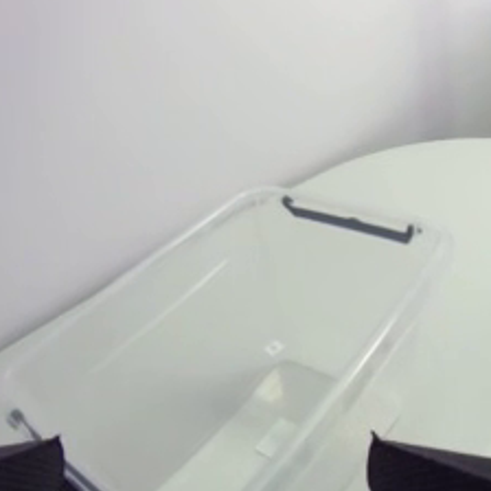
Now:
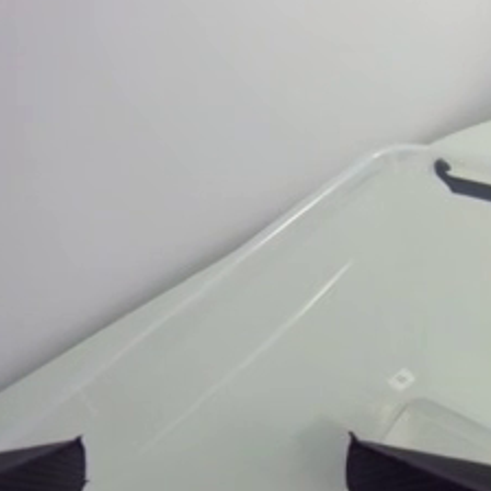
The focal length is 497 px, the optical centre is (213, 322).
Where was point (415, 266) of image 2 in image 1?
[275, 267]
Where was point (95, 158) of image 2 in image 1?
[52, 188]
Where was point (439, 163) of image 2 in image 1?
[285, 198]
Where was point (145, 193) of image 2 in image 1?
[88, 215]
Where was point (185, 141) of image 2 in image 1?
[120, 175]
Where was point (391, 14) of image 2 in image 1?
[290, 69]
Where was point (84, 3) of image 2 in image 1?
[49, 67]
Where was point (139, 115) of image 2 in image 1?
[86, 155]
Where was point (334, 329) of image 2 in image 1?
[216, 305]
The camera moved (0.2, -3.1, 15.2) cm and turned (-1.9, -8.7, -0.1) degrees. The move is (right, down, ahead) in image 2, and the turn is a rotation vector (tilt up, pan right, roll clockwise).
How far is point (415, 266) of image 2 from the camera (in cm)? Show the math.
In image 1: (275, 267)
Lens distortion: too large to triangulate
Estimated depth ≈ 28.1 cm
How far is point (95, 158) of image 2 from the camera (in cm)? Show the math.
In image 1: (52, 188)
Lens distortion: too large to triangulate
Estimated depth ≈ 44.7 cm
